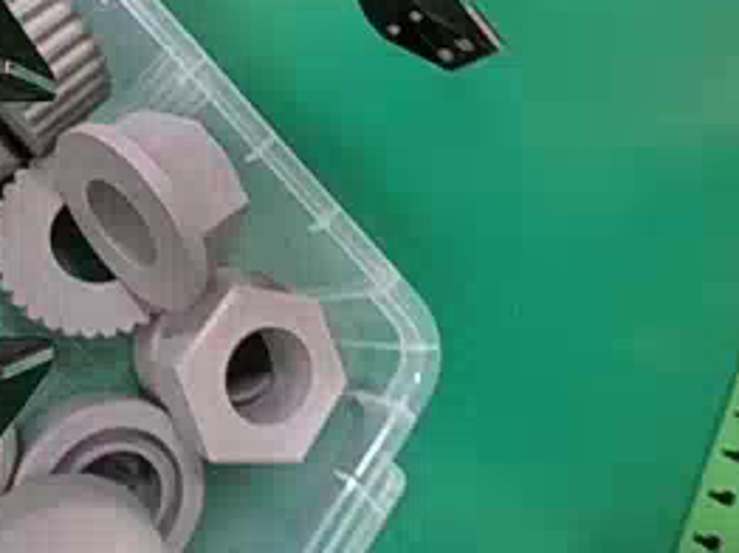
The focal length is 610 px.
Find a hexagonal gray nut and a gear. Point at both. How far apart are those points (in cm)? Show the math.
Hexagonal gray nut: pixel (212, 385), depth ≈ 29.9 cm
Gear: pixel (80, 308), depth ≈ 31.9 cm
Offset across the image ≈ 8.1 cm
Depth offset = 31.9 − 29.9 = 2.0 cm
Distance = √(offset across the image² + depth offset²) = √(8.1² + 2.0²) = 8.3 cm
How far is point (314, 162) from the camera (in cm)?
46.9
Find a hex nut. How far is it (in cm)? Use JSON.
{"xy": [156, 198], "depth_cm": 25.4}
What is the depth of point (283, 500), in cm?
31.1
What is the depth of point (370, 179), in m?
0.49
